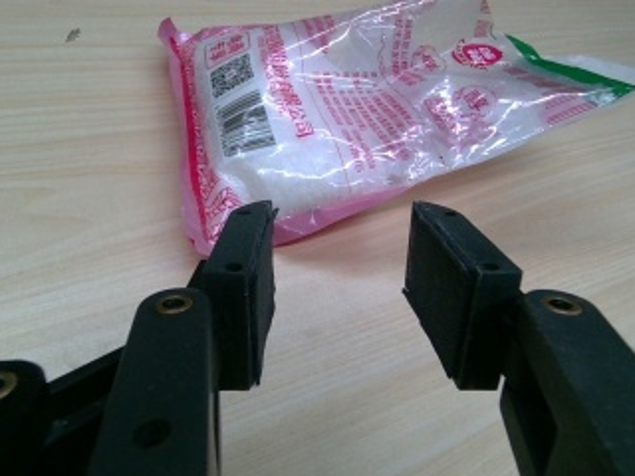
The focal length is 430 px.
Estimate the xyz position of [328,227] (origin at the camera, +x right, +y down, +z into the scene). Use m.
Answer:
(0.005, -0.005, 0.200)

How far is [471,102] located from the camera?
0.20 meters

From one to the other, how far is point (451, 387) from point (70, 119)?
0.685 feet

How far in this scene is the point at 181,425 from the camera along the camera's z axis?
51 mm

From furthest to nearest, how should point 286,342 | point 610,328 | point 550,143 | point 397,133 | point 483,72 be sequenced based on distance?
point 550,143 → point 483,72 → point 397,133 → point 286,342 → point 610,328

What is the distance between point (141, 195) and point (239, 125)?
52 millimetres

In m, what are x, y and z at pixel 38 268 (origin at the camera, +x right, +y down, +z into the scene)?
(-0.103, 0.011, 0.156)

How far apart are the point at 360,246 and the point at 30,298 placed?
0.428 ft

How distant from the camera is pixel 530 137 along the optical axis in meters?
0.19

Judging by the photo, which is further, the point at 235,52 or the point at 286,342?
the point at 235,52

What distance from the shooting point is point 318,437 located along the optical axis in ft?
0.47

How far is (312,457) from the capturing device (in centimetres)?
13.8

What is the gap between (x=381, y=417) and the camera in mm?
151

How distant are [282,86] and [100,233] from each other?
0.10 meters

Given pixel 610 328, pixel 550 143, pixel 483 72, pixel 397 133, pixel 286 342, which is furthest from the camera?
pixel 550 143

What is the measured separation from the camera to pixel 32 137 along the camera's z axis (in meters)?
0.19

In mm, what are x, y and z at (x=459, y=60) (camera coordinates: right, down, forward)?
(75, -94, 228)

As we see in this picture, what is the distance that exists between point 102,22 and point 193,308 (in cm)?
26.0

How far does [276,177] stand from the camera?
0.572 feet

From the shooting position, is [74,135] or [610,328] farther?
[74,135]

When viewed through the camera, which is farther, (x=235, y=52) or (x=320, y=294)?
(x=235, y=52)

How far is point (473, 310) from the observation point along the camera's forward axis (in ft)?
0.26
